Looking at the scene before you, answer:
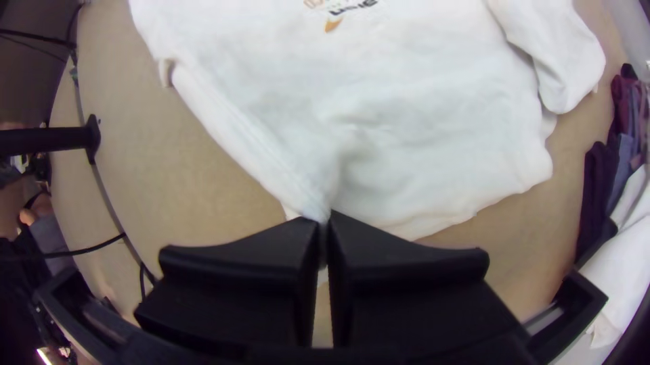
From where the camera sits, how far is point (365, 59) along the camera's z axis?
0.419ft

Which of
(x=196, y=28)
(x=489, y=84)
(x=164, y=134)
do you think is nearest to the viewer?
(x=489, y=84)

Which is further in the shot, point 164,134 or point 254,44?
point 164,134

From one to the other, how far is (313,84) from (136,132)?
180 mm

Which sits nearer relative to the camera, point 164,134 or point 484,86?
point 484,86

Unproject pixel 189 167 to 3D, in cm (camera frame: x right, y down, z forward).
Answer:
(-10.7, 1.0, 16.2)

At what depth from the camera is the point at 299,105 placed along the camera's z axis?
0.133 m

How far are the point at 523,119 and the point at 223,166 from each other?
21.1cm

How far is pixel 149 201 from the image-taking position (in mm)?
172

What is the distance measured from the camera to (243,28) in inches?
5.32

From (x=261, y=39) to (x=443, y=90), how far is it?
11.8cm

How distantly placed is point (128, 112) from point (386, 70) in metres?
0.238

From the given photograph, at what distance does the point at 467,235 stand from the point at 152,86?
0.952 feet

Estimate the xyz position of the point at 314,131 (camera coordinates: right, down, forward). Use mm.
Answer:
(-6, -13, 131)

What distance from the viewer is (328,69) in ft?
0.430

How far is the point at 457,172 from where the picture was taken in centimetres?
12.2

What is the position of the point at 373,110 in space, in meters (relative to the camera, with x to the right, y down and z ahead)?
(0.027, -0.025, 0.126)

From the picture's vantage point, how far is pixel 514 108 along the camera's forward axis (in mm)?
111

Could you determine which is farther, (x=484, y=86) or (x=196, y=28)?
(x=196, y=28)

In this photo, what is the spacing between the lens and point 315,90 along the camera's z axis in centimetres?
13.2

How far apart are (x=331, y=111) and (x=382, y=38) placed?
5.5 centimetres

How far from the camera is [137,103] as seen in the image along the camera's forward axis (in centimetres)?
16.7

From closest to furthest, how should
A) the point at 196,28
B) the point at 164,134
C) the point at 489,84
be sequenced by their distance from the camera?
the point at 489,84
the point at 196,28
the point at 164,134
